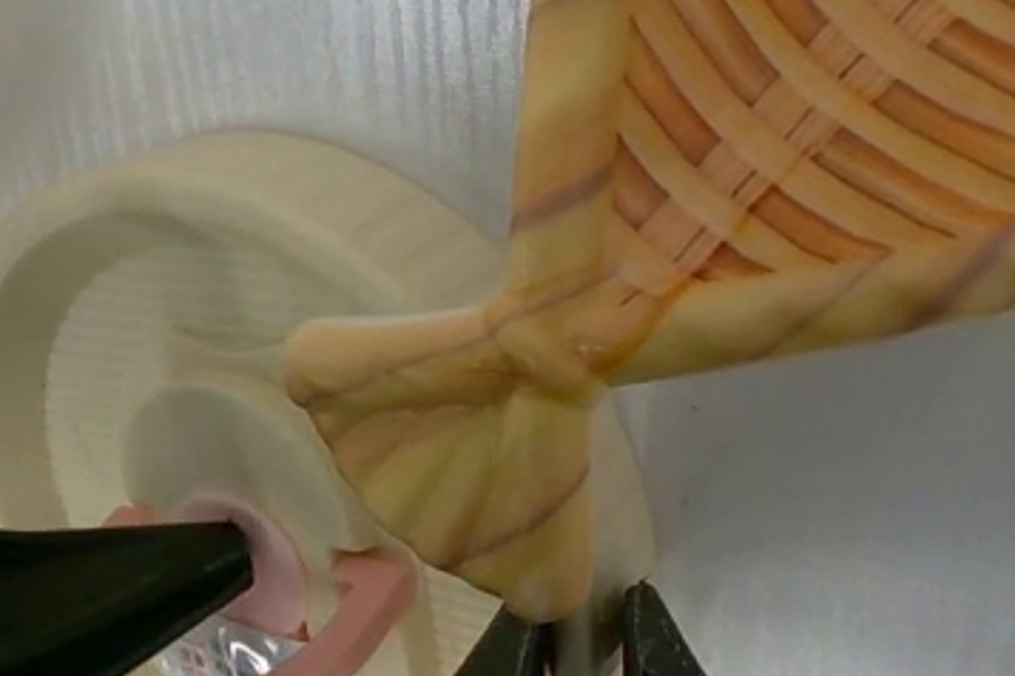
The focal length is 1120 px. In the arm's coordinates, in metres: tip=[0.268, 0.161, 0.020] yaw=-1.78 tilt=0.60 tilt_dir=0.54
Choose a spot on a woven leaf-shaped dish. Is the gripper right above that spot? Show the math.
Woven leaf-shaped dish: at (908, 44)
Spot straight below the gripper: (586, 600)
Gap right in the picture: about 0.038 m
Gap up in the picture: about 0.073 m
Picture right, in the arm's axes = (cos(yaw), sin(yaw)) = (cos(-1.78), sin(-1.78)) = (-0.208, -0.978)
Picture up, in the arm's axes = (-sin(yaw), cos(yaw)) = (0.978, -0.208)
Move = gap right * picture right + gap up * picture up = 0.038 * (-0.208, -0.978) + 0.073 * (0.978, -0.208) = (0.063, -0.052) m
Goal = tip + move = (0.268, 0.161) + (0.063, -0.052) = (0.331, 0.109) m
Length of the move = sqrt(0.063^2 + (-0.052)^2) = 0.082 m
Lined up (within 0.02 m)? 0.082 >= 0.02, so no
